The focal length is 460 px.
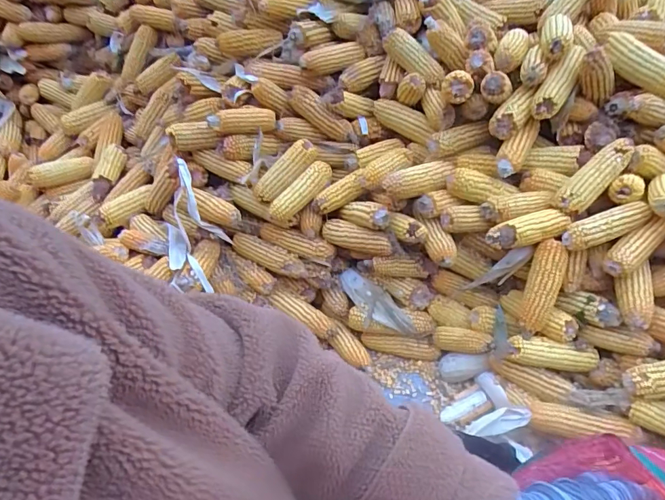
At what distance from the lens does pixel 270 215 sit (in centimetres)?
89.0

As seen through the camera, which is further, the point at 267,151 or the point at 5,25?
the point at 5,25

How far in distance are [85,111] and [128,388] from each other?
1099 millimetres

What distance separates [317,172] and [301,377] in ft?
1.935

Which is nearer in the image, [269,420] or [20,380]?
[20,380]

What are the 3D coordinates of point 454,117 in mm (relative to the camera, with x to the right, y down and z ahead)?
(220, -237, 825)

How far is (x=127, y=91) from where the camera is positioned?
105.7cm

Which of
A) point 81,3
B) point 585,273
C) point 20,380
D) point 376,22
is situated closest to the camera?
point 20,380

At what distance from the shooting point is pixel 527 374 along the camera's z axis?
0.791 meters

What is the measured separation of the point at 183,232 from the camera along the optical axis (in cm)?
90.2

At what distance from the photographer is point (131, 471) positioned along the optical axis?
0.191 m

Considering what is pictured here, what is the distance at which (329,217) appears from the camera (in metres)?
0.881

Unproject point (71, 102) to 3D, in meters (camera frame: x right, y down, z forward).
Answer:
(-0.640, -0.360, 1.123)

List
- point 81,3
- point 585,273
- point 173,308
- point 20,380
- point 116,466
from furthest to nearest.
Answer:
point 81,3
point 585,273
point 173,308
point 116,466
point 20,380

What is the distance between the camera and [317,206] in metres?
0.864

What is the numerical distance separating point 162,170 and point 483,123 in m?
0.615

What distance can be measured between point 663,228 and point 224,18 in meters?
0.848

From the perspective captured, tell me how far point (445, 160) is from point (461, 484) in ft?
2.071

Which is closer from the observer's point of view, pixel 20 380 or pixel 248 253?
pixel 20 380

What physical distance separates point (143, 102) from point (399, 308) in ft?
2.405

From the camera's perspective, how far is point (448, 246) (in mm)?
784

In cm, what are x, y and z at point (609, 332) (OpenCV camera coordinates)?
(45.2, 13.4, 74.3)

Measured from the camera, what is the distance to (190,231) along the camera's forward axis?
0.893 m
